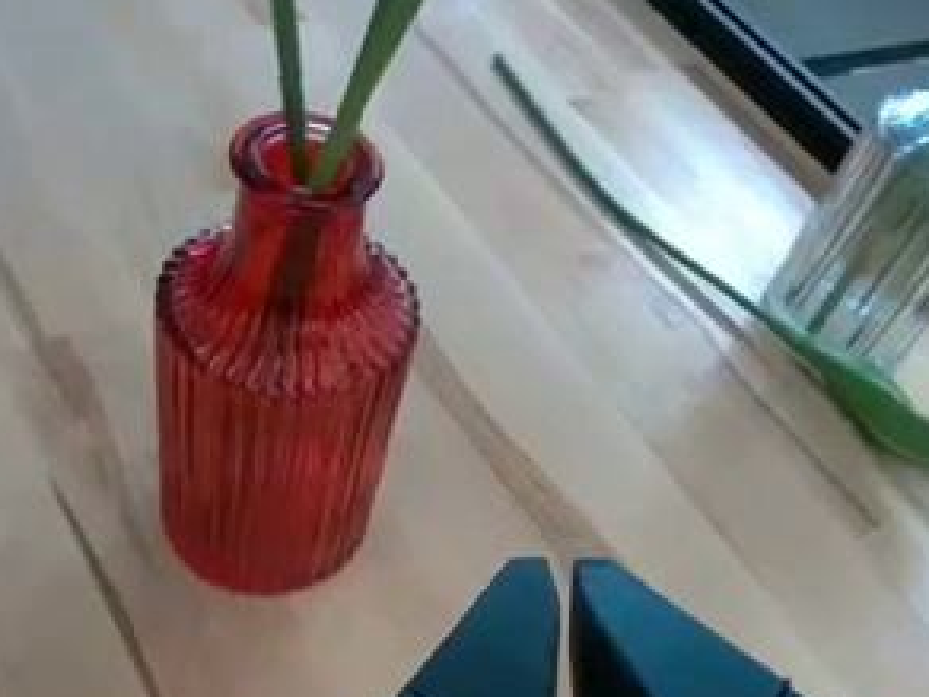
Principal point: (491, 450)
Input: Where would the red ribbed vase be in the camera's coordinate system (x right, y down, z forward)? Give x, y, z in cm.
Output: (-4.1, -2.7, 21.5)
